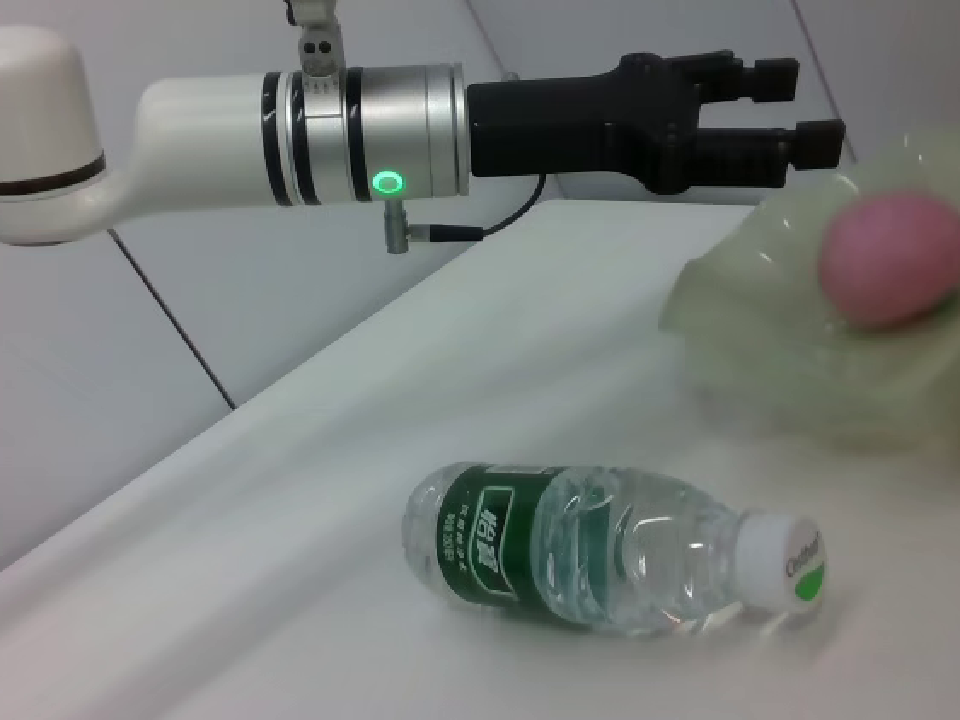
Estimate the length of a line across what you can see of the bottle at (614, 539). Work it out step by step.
Actual size: about 5.8 cm
Opposite edges: (599, 626), (628, 470)
Size in pixels = sqrt((628 - 599)^2 + (626 - 470)^2) = 159 px
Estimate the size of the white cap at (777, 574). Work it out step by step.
Actual size: about 3.0 cm
Opposite edges: (772, 609), (786, 516)
Size in pixels = sqrt((786 - 772)^2 + (609 - 516)^2) = 94 px
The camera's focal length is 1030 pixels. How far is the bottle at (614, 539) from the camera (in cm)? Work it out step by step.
Distance = focal length * actual size / size in pixels = 1030 * 5.8 / 159 = 37.6 cm
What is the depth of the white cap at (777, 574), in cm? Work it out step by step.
Distance = focal length * actual size / size in pixels = 1030 * 3.0 / 94 = 32.9 cm
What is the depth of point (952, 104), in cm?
51.1
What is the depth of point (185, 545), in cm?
68.0
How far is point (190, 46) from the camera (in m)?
0.805
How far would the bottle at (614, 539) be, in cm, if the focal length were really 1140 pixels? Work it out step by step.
Distance = focal length * actual size / size in pixels = 1140 * 5.8 / 159 = 41.6 cm
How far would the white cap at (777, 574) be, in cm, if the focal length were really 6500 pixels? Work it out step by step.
Distance = focal length * actual size / size in pixels = 6500 * 3.0 / 94 = 207.4 cm
